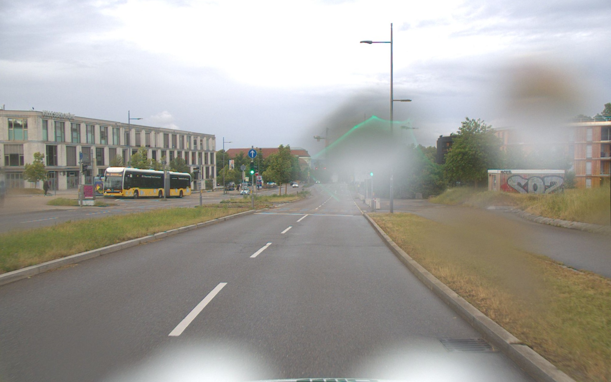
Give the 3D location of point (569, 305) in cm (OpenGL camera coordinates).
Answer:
(307, -133, -610)

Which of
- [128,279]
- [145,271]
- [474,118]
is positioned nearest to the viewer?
[128,279]

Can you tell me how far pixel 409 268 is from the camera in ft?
32.4

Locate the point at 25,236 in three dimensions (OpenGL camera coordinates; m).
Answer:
(-6.82, -1.12, -12.32)

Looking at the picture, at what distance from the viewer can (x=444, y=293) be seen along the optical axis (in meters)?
7.30

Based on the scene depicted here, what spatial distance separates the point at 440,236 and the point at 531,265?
16.2 feet

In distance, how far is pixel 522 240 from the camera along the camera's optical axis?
12390mm

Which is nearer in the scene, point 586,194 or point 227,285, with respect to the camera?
point 227,285

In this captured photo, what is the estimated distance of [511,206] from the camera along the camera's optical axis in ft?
96.7

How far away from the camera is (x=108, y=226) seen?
16.2 m

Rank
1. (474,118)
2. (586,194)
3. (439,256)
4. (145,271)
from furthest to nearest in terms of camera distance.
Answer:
(474,118) → (586,194) → (439,256) → (145,271)

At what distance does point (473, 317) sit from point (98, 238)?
372 inches

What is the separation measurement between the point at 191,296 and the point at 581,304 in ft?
16.3

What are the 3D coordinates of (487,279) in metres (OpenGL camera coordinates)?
(2.77, -1.37, -8.05)

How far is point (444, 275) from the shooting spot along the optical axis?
8.30 meters

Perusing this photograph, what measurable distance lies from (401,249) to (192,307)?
6.42 meters

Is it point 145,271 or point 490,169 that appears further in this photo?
point 490,169

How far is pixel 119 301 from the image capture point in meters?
6.78

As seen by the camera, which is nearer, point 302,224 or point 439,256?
point 439,256

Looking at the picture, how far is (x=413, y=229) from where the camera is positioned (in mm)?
16788

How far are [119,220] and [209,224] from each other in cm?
323

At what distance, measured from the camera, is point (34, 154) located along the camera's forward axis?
7404 cm

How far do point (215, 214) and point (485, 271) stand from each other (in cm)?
1566
